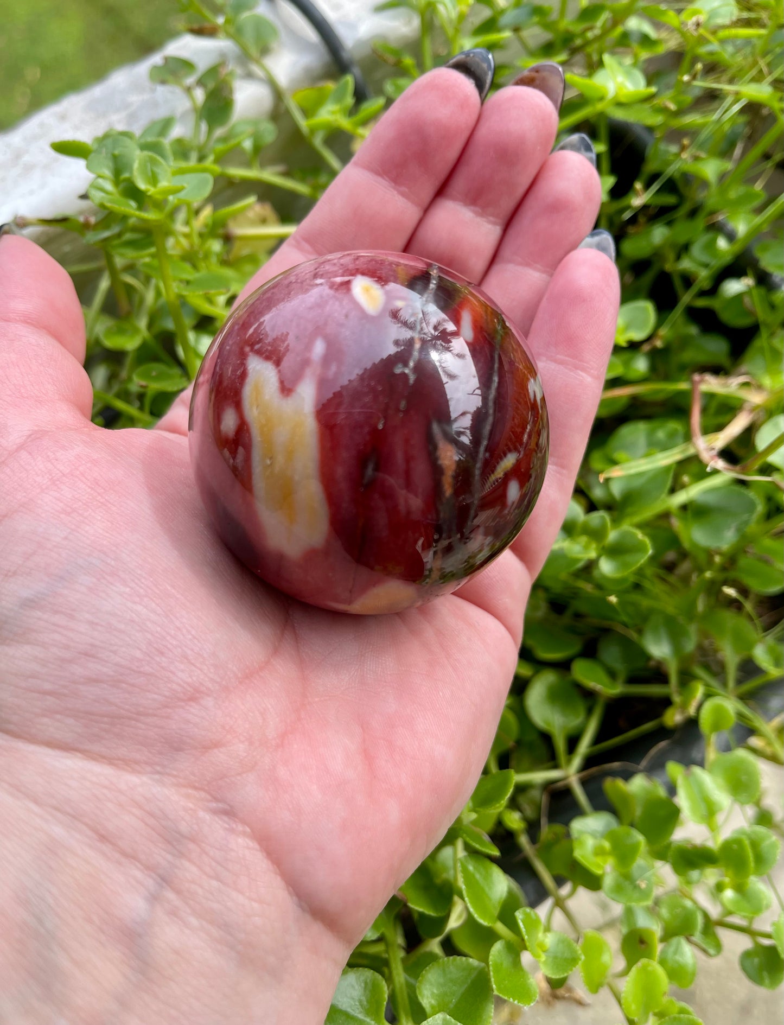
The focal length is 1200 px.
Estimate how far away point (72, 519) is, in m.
0.232
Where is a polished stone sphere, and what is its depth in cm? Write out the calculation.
Position in the image: (368, 431)
Endpoints: (362, 252), (374, 612)
Apparent span = sqrt((374 - 362)**2 + (612 - 252)**2) = 360 px
Real span ~ 6.6 cm
Distance = focal length * real span / apparent span = 1200 * 6.6 / 360 = 22.0 cm
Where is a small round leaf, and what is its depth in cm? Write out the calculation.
Position in the image: (511, 975)
Endpoints: (495, 943), (528, 1006)
Apparent span = sqrt((528 - 495)**2 + (1006 - 943)**2) = 71 px
Real span ~ 1.4 cm
Distance = focal length * real span / apparent span = 1200 * 1.4 / 71 = 23.7 cm
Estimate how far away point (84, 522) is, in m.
0.232
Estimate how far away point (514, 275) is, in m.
0.294
